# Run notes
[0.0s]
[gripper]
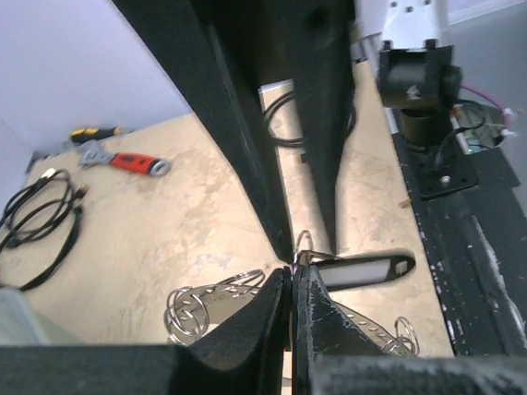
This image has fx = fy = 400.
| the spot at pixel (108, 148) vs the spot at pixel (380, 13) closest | The spot at pixel (380, 13). |
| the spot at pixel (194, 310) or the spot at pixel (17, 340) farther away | The spot at pixel (194, 310). |
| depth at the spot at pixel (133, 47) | 74.9 centimeters. |
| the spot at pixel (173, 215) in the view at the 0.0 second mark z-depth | 62.0 centimeters. |
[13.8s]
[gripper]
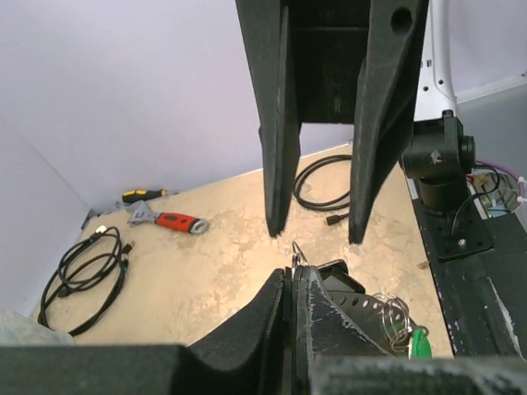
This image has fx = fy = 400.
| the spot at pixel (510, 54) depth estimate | 66.5 centimeters. |
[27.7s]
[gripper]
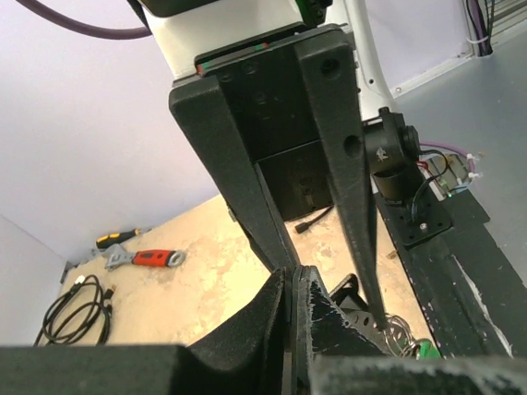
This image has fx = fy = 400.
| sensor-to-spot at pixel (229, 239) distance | 72.6 centimeters. |
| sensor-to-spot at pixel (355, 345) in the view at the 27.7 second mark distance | 7.7 centimeters. |
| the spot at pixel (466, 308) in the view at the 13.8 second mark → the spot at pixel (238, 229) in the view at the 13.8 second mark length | 40.1 centimeters. |
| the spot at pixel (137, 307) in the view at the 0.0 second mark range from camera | 53.3 centimeters. |
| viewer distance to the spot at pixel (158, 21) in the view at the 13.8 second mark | 71.7 centimeters. |
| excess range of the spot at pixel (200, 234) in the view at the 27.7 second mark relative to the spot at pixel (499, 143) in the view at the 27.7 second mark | 25.0 centimeters. |
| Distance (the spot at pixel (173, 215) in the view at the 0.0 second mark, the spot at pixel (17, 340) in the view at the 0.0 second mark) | 27.1 centimeters. |
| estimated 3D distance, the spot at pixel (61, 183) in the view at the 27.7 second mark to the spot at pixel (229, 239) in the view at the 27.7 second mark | 40.7 centimeters. |
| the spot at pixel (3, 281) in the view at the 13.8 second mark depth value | 78.4 centimeters. |
